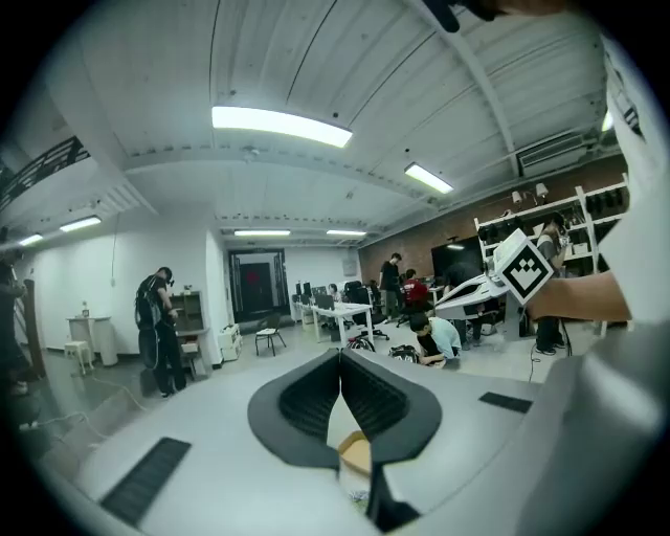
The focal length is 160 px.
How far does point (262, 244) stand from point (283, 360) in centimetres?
346.4

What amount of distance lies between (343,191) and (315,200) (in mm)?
631

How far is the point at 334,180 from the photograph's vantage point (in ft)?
8.30

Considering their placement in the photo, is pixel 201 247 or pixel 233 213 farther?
pixel 233 213

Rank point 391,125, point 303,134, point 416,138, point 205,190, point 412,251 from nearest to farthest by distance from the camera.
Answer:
point 303,134, point 391,125, point 416,138, point 205,190, point 412,251

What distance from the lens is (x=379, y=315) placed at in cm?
294.6

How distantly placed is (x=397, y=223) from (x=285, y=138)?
161.72 inches

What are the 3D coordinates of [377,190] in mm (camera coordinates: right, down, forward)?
(783, -1590, 2939)

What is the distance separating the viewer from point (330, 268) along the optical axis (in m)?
5.60

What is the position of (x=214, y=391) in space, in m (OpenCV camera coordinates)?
(-1.626, 1.601, 1.437)

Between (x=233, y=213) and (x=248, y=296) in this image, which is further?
(x=248, y=296)

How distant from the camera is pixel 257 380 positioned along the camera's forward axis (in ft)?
5.91

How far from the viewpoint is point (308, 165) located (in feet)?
6.26

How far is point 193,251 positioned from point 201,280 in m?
0.52

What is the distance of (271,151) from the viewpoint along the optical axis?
65.92 inches

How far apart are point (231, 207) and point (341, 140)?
8.770ft

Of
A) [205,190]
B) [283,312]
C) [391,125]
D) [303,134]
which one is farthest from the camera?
[283,312]

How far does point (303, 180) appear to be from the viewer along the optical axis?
2.41 metres

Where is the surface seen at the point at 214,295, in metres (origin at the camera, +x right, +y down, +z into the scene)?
(-2.340, 0.506, 2.515)

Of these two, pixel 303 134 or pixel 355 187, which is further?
pixel 355 187

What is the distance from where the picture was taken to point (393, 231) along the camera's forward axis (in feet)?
16.15

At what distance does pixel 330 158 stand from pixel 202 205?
246.5cm

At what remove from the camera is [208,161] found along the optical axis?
1.32 metres
